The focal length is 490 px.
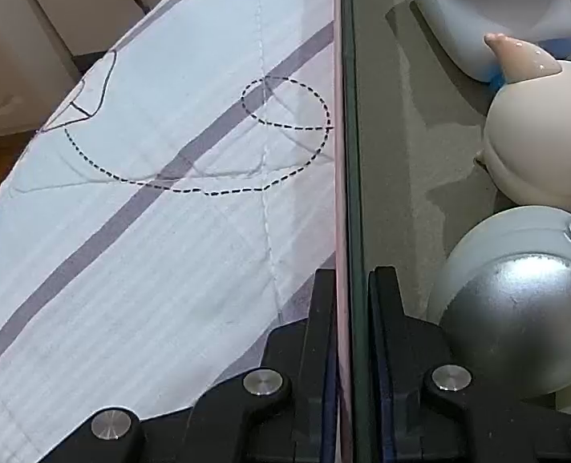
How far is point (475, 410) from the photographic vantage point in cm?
7.1

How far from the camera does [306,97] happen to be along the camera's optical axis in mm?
164

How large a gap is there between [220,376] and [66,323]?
53 millimetres

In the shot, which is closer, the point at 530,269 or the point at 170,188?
the point at 530,269

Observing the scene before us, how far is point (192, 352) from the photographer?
0.137m

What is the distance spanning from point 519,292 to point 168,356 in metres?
0.096

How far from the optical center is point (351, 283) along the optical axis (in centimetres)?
9.5

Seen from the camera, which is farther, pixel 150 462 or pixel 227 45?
pixel 227 45

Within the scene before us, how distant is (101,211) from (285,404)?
0.343 ft

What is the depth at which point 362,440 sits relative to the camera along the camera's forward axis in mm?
79

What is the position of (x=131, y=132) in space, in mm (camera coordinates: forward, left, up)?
(169, 56, 34)

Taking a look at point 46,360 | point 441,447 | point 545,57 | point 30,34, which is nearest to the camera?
point 441,447

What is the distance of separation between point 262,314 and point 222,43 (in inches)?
4.11

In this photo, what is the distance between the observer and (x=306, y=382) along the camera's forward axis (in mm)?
85

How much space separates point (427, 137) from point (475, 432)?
10.3 cm

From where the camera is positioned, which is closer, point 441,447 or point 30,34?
point 441,447

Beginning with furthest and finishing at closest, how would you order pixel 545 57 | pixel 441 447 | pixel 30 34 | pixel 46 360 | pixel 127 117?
pixel 30 34 > pixel 127 117 > pixel 46 360 > pixel 545 57 > pixel 441 447

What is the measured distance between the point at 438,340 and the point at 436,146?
75 millimetres

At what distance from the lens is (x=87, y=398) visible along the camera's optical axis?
0.444ft

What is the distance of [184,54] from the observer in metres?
0.180

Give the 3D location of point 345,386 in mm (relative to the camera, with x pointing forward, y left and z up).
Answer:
(89, -10, -29)

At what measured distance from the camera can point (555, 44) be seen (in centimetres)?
12.9

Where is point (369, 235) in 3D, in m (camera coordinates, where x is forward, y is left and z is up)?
(0.139, -0.024, -0.001)
